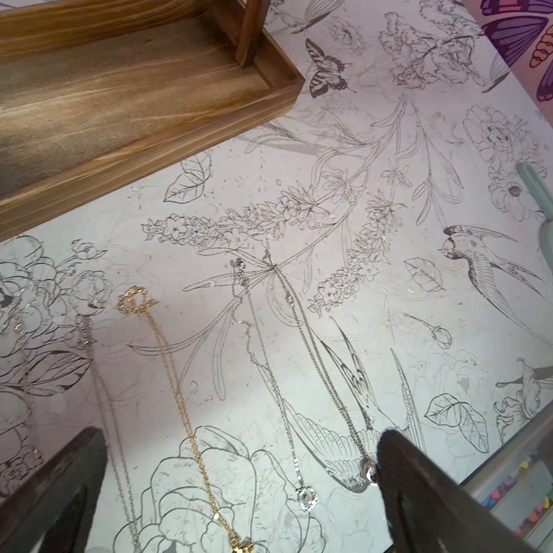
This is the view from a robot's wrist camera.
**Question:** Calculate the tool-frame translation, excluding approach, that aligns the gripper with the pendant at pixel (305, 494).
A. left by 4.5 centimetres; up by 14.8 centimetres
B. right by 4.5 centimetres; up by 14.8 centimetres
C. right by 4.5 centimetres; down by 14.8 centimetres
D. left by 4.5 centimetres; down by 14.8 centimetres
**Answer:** C.

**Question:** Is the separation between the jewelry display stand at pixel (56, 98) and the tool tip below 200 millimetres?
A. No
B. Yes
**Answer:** A.

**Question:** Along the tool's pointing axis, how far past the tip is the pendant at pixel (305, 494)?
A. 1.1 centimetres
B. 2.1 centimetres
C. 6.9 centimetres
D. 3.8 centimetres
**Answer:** C.

